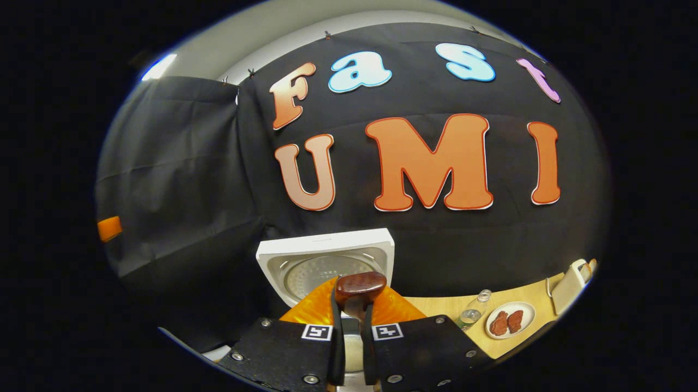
What's nearer the camera in this picture, the rice cooker at (x=327, y=261) or the wooden table at (x=436, y=307)?
=> The rice cooker
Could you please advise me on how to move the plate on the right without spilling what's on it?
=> Please grip it gently by the rim and keep it level, so that the brown pieces don't slide off.
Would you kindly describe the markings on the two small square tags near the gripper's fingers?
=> They have black-and-white blocky patterns, like the printed markers that cameras use for tracking.
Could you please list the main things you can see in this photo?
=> I can see colourful letters on a black curtain, a white appliance with a round metallic panel, a light wooden table, a plate with brown pieces on it, some small clear containers and a gripper with a reddish-brown object at its fingers.
